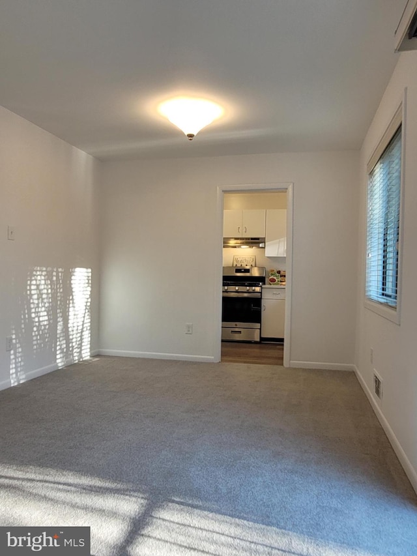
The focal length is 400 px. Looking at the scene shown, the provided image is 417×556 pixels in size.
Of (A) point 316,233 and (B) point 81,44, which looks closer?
(B) point 81,44

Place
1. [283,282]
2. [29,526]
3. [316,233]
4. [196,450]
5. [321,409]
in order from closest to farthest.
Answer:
[29,526] → [196,450] → [321,409] → [316,233] → [283,282]

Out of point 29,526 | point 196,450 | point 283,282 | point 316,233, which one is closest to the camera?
point 29,526

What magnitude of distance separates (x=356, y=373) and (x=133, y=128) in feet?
10.8

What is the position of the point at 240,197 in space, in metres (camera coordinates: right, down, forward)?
(0.54, -1.34, 6.72)

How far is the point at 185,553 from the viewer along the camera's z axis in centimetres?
146

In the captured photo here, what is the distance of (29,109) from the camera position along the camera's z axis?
11.3ft

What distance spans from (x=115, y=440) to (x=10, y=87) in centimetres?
264

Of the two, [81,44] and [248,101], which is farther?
[248,101]

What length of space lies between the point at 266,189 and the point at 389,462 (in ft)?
10.2

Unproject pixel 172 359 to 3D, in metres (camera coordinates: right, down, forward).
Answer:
(-0.42, 0.96, 4.79)

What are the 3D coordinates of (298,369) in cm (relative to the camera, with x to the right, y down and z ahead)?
(98, 99, 441)

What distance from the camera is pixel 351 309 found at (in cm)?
438

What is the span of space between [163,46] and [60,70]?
80 centimetres

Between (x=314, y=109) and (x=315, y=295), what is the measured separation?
1953 mm

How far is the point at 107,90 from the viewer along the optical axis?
305 cm

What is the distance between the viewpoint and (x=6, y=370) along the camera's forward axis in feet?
11.4

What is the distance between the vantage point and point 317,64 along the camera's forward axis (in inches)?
104

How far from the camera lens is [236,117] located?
11.6 ft

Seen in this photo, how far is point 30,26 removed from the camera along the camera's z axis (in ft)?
7.49

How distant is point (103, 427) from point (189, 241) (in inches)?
102

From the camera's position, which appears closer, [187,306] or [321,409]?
[321,409]

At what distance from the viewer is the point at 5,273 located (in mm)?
3449
